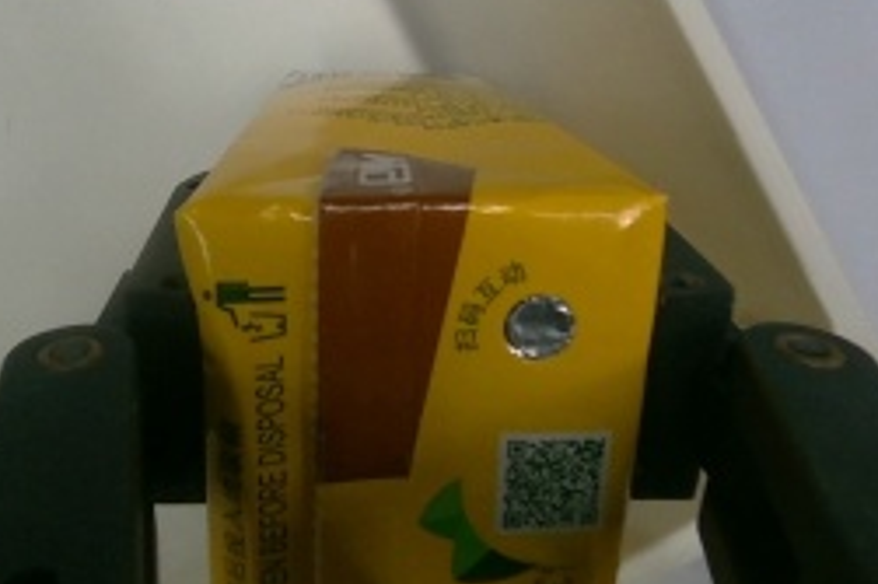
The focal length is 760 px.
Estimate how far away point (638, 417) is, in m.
0.074
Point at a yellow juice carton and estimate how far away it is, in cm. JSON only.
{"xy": [421, 246], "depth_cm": 6.9}
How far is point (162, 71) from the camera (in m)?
0.182
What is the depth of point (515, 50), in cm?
17.0
